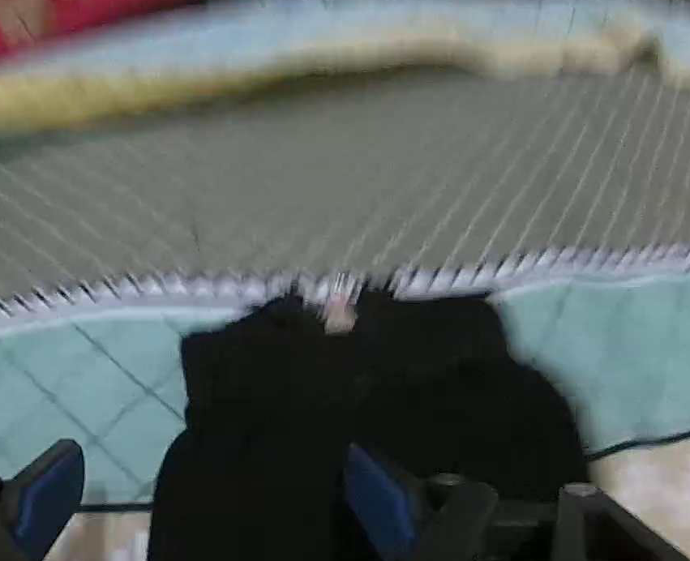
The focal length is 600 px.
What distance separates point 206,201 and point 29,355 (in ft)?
0.34

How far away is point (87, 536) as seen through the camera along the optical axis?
15.6 cm

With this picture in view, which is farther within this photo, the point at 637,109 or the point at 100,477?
the point at 637,109

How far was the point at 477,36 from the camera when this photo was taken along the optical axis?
365 millimetres

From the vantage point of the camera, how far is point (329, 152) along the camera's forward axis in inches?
11.33

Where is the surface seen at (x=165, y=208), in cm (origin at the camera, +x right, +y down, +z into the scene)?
(-7.7, -3.2, 25.4)

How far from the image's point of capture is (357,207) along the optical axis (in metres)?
0.26

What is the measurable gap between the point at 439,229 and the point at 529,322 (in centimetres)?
5.8

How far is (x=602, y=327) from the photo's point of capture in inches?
8.96

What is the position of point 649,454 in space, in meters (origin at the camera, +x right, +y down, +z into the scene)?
(0.113, 0.059, 0.192)

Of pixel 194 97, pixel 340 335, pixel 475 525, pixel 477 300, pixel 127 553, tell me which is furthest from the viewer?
pixel 194 97

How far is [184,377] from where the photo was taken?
19.7cm

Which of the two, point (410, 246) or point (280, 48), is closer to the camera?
point (410, 246)

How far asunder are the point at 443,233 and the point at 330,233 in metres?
0.05

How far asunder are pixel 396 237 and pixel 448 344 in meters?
0.07

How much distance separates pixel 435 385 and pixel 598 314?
0.09 meters

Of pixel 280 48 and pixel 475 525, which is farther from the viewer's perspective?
pixel 280 48

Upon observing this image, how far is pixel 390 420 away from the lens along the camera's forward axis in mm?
172

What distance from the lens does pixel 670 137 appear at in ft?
1.05

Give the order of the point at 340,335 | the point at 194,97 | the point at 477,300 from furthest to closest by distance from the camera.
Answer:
the point at 194,97
the point at 477,300
the point at 340,335

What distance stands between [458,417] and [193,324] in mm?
99

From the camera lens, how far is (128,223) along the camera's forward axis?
0.25 m

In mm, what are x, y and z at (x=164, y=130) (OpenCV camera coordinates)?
(-89, -77, 291)
